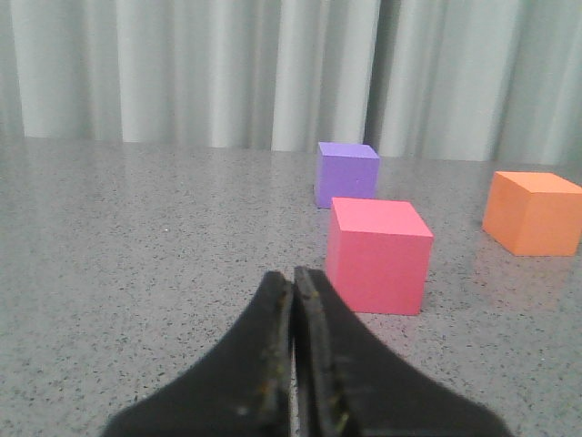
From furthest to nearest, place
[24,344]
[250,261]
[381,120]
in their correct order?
[381,120]
[250,261]
[24,344]

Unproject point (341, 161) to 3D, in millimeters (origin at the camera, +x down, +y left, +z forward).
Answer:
(-39, -52, 469)

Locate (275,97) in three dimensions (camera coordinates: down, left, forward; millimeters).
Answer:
(-157, 26, 698)

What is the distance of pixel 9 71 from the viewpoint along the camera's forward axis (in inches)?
26.18

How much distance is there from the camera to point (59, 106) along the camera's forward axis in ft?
2.242

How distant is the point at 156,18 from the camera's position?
655 mm

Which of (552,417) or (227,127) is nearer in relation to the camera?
(552,417)

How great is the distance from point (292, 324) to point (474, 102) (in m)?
0.694

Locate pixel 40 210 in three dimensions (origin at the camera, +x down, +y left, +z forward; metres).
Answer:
(0.012, 0.239, 0.429)

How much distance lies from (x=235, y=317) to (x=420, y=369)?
117mm

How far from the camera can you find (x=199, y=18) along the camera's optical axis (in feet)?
2.156

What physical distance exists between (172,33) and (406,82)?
0.365m

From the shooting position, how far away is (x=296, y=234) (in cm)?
41.6

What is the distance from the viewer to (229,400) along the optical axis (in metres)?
0.061

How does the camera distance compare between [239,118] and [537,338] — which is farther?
[239,118]

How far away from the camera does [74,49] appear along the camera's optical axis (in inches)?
26.30

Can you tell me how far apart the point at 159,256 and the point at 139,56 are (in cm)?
41.2

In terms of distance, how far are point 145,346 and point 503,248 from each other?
0.329 m

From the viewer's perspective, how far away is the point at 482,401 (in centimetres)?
23.8

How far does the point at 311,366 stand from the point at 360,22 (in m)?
0.651

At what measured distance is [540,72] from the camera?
2.326 ft

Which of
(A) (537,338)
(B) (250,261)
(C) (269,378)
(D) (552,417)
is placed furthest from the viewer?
(B) (250,261)

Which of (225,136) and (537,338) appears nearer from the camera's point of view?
(537,338)
